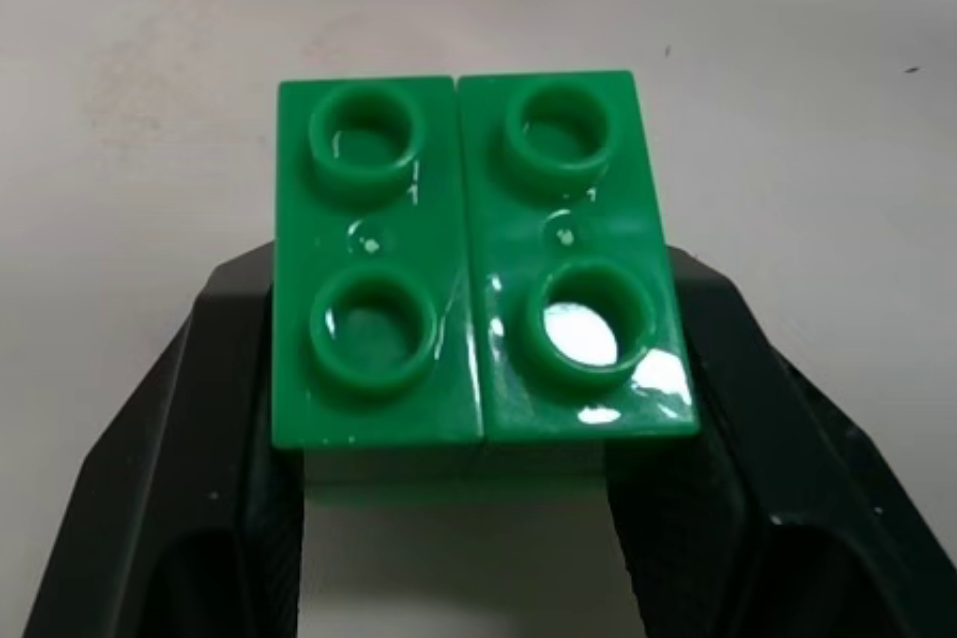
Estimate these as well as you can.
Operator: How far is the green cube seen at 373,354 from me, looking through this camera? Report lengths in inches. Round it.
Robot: 3 in
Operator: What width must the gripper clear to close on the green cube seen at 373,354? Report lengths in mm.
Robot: 16 mm
